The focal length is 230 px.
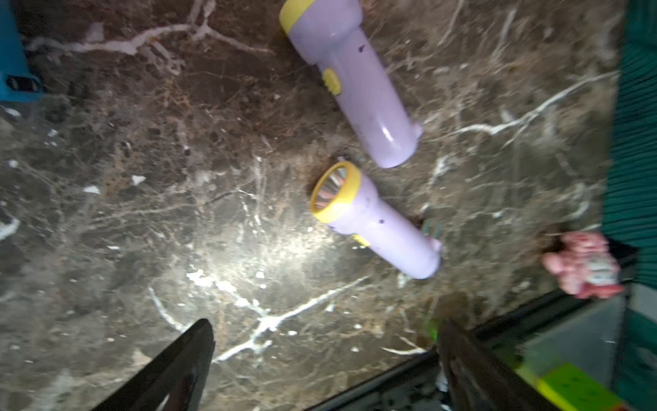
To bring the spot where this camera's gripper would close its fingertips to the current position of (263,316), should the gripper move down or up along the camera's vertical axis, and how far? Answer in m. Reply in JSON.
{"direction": "down", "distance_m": 0.048}

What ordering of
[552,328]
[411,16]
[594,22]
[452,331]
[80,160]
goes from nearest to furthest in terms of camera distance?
[452,331] → [80,160] → [411,16] → [594,22] → [552,328]

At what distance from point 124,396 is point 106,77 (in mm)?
168

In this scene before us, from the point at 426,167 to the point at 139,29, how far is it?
23.4 cm

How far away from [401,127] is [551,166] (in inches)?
8.55

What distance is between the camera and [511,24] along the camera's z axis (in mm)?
203

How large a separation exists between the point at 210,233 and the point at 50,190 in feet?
0.33

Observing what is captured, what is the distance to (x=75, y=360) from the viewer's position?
177 millimetres

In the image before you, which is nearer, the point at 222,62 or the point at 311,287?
the point at 222,62

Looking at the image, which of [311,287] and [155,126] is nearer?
[155,126]

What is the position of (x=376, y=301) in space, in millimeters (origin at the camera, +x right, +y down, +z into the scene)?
(55, 98, 236)

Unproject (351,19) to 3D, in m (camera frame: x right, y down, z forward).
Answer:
(0.017, -0.097, 0.133)

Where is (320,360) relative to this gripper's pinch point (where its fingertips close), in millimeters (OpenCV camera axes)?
(-2, 104, 140)

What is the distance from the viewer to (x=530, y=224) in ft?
0.87

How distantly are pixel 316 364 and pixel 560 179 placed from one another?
330 mm

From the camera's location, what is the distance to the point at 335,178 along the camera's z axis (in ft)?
0.55

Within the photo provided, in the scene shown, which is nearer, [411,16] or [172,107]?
[172,107]

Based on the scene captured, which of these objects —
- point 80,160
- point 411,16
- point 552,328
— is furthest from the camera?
point 552,328

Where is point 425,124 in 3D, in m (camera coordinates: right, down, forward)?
(0.091, -0.062, 0.205)

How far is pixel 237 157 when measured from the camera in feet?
0.57

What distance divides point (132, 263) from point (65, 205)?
0.05m

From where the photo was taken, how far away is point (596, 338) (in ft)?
1.13

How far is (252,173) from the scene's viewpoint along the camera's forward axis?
178 mm

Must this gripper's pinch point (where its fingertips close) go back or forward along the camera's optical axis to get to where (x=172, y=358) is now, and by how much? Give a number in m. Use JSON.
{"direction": "back", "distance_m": 0.022}

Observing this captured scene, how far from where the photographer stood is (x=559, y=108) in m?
0.24

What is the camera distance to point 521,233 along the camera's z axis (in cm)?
26.4

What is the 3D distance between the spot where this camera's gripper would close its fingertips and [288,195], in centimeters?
11.1
